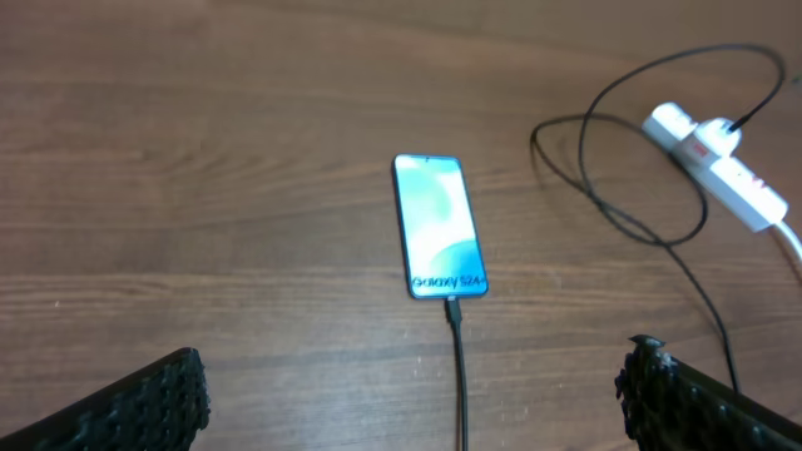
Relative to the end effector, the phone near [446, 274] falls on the right.
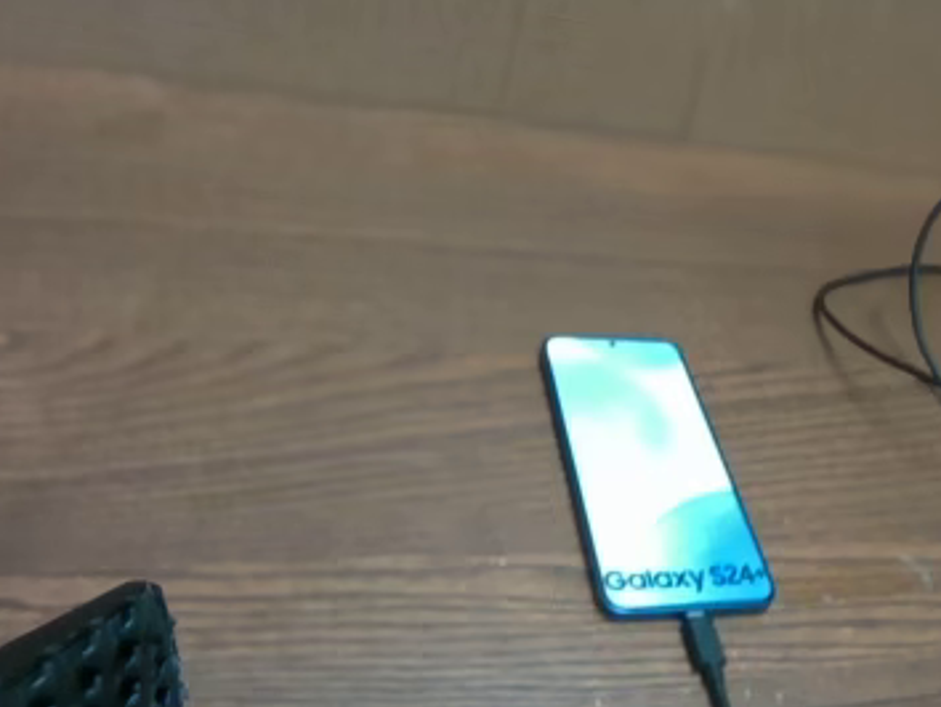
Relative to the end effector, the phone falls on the right.
